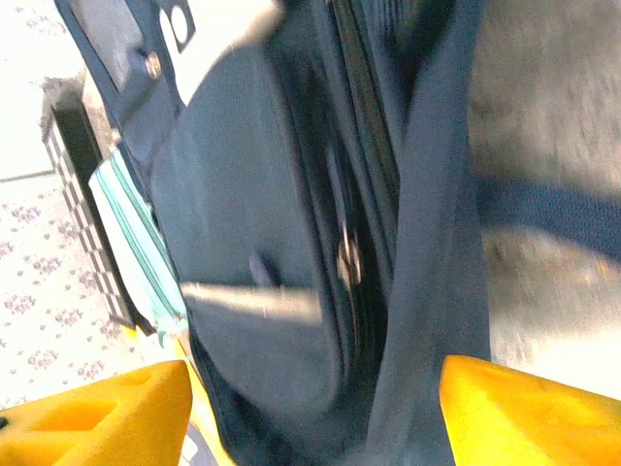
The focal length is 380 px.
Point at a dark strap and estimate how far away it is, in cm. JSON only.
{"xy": [587, 220], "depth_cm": 14.1}
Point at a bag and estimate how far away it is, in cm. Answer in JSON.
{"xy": [322, 135], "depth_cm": 14.3}
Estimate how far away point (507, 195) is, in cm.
15.9
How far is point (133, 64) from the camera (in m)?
0.27
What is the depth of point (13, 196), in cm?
76.5
